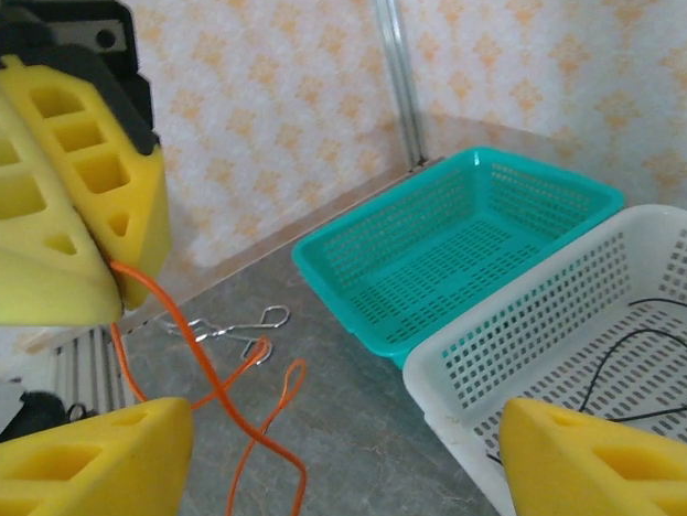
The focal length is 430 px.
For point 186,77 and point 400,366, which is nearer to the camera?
point 400,366

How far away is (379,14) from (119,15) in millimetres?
745

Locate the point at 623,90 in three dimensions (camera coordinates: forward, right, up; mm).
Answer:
(512, 337, 201)

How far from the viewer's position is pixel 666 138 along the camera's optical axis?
49.7 cm

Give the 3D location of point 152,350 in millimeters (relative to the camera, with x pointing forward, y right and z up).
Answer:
(688, -305, -147)

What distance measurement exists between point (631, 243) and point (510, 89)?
316mm

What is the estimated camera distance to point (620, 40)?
1.598ft

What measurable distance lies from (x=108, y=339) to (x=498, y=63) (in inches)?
31.35

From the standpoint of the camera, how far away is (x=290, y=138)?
811 millimetres

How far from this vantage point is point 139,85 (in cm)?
15.8

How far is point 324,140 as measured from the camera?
847mm

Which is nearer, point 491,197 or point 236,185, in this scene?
point 491,197

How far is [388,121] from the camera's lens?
2.948 feet

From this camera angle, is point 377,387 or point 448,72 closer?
point 377,387

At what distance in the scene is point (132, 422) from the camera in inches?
3.07

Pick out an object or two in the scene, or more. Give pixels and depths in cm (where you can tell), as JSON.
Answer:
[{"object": "thin orange-red cable", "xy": [218, 387]}, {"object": "white perforated plastic basket", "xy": [517, 347], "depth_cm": 44.6}]

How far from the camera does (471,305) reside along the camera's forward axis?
0.425 meters

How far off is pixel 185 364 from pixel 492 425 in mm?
437
